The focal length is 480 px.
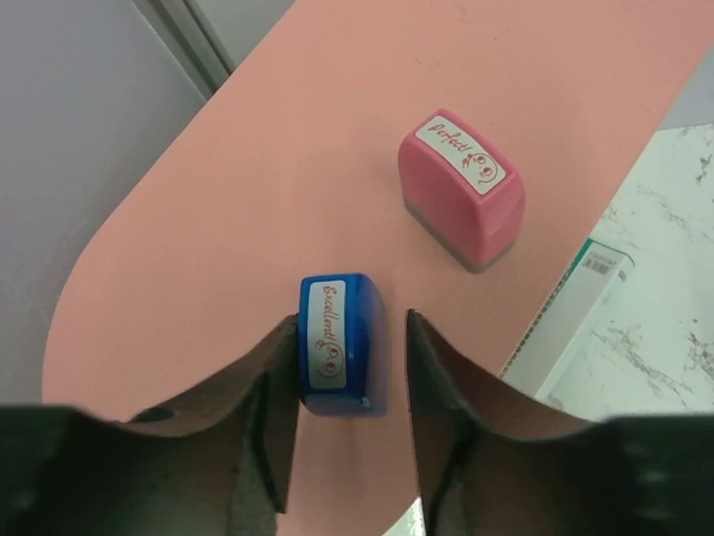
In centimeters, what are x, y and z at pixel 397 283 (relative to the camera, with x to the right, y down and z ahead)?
(1.6, 0.6, 18.3)

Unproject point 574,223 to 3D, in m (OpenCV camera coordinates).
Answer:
(0.082, -0.017, 0.178)

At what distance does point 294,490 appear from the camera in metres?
0.17

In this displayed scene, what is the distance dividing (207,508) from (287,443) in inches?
2.09

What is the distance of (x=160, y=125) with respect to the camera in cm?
36.4

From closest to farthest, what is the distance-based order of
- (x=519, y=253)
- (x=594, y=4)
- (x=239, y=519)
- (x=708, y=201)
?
(x=239, y=519), (x=519, y=253), (x=594, y=4), (x=708, y=201)

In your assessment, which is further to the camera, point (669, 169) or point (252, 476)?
point (669, 169)

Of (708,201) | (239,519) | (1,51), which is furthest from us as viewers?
(708,201)

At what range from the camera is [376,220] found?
0.19 meters

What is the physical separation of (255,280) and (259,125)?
7.6 centimetres

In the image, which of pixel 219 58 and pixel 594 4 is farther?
pixel 219 58

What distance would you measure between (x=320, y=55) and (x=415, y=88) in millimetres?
52

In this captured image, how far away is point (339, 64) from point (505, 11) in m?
0.08

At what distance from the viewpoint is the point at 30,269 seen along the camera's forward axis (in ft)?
0.77

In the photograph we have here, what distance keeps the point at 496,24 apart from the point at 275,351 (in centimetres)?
18.5

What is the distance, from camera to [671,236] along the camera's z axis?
1.697 ft

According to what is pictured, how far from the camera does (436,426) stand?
0.285ft

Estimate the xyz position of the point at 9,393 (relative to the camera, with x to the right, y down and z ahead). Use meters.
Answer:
(-0.161, 0.058, 0.218)

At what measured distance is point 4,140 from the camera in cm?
22.6

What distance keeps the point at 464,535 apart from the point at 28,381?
0.771 feet

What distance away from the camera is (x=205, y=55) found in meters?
0.40

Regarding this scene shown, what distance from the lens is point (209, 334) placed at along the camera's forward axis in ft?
0.62
